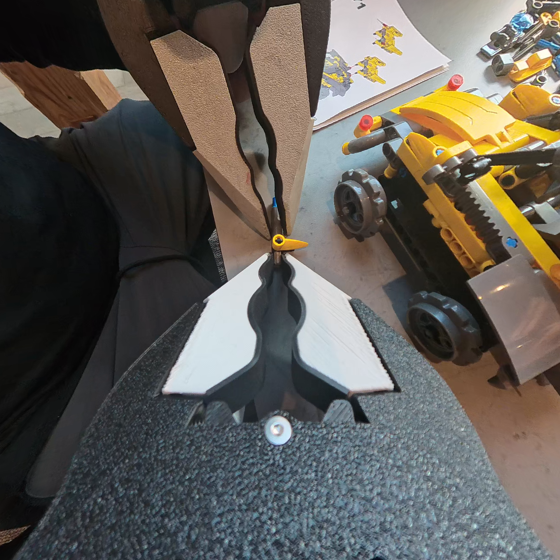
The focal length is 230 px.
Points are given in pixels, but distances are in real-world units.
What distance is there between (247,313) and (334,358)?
36mm

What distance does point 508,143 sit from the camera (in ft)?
0.360

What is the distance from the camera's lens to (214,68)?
0.103 metres

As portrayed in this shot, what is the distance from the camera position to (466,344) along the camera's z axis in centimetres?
10.7

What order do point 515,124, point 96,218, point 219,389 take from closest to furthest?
point 219,389 → point 515,124 → point 96,218

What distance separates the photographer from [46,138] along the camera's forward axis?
1.012 ft

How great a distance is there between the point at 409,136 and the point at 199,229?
10.62 inches

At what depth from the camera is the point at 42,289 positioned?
17.3cm

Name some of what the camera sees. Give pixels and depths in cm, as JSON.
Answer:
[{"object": "instruction booklet", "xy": [379, 45], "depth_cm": 19.3}]

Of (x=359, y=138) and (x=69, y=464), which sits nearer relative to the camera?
(x=359, y=138)

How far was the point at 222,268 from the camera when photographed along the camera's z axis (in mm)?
304

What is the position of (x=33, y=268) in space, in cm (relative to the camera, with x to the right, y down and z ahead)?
(-17.7, -0.8, 16.8)

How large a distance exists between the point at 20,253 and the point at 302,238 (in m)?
0.195

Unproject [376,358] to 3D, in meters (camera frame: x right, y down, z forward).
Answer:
(0.030, 0.025, 0.073)

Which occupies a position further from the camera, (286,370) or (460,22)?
(460,22)

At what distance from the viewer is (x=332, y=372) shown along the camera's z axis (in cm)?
6.9

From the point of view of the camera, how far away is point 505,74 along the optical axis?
183mm

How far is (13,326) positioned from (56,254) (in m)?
0.058
